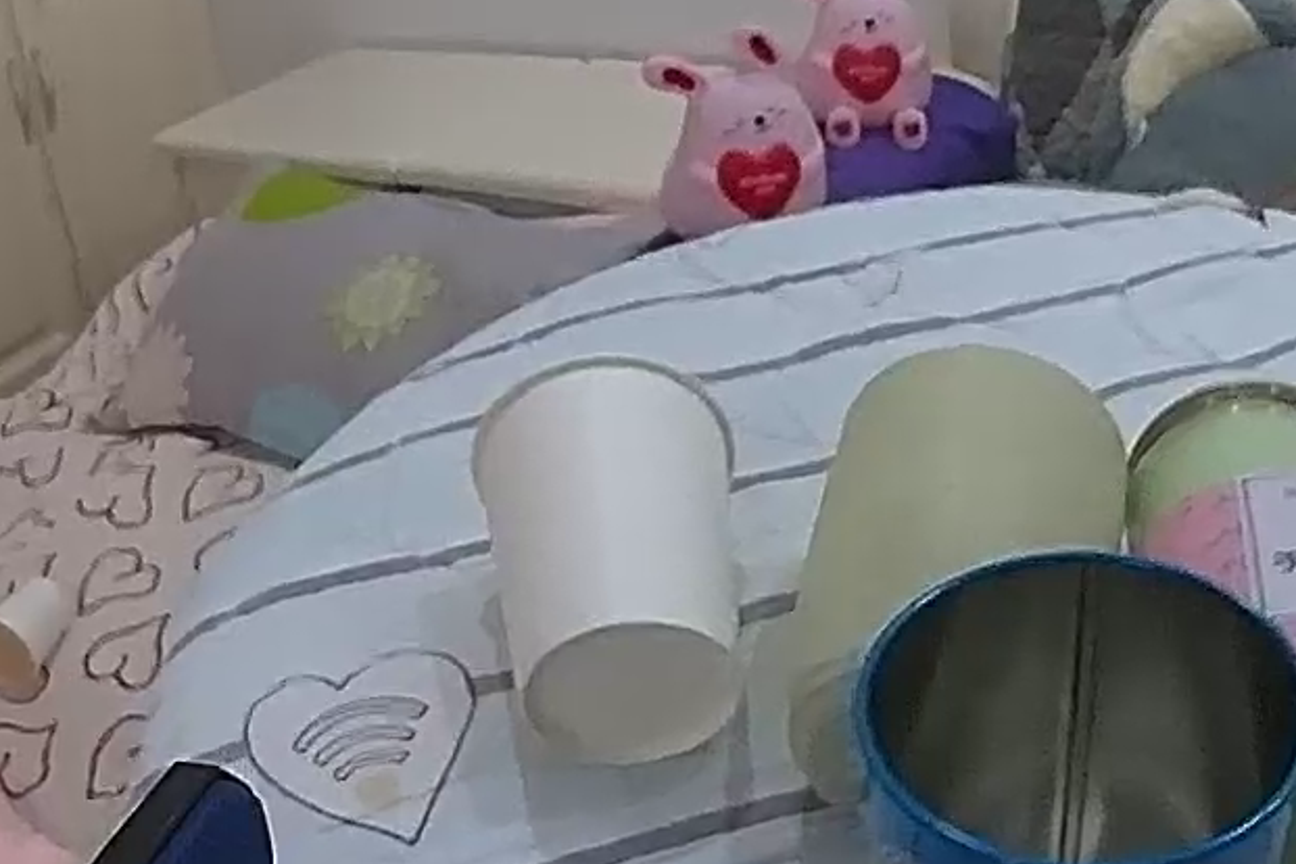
If you push the blue metal cup at (1082, 739) toward the centre of the photo, on which side of it are you, left or right?
right

If the blue metal cup at (1082, 739) were moved to the other side of the white paper cup at (606, 456), which way would it travel in the picture, right or left?
left

